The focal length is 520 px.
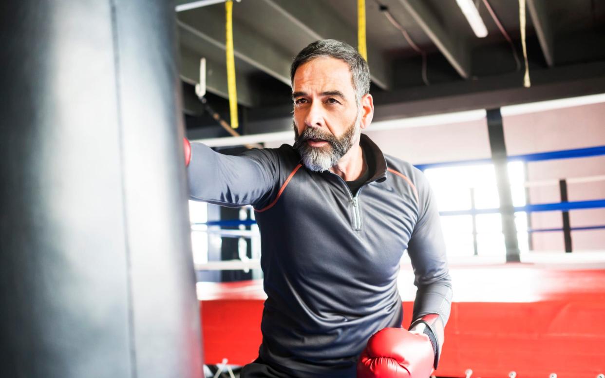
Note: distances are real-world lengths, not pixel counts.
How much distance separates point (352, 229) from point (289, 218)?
0.16 metres

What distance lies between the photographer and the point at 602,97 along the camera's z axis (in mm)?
2383

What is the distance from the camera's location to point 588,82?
240 inches

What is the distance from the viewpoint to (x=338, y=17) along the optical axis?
593 centimetres

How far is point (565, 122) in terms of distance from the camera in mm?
7633

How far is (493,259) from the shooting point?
5.15 metres

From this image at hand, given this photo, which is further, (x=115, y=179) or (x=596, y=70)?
(x=596, y=70)

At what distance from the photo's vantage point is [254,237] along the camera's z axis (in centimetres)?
763

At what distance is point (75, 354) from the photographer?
312 mm

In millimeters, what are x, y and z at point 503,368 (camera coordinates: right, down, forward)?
(645, 573, 1659)

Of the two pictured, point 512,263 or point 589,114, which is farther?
point 589,114

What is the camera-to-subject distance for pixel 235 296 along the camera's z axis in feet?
8.31

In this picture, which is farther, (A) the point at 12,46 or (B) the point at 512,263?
(B) the point at 512,263

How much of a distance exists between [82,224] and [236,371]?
250 cm

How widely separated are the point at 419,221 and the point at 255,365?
56cm

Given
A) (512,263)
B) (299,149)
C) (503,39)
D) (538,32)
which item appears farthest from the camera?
(503,39)

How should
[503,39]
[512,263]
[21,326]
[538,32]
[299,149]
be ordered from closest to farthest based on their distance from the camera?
1. [21,326]
2. [299,149]
3. [512,263]
4. [538,32]
5. [503,39]

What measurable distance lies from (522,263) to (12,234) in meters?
4.23

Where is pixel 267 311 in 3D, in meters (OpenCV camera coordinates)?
(-0.09, 0.31, 1.30)

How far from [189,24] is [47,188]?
512 cm

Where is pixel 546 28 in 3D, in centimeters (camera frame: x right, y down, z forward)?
(268, -175, 568)

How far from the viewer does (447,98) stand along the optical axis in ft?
22.4

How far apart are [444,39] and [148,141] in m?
5.95
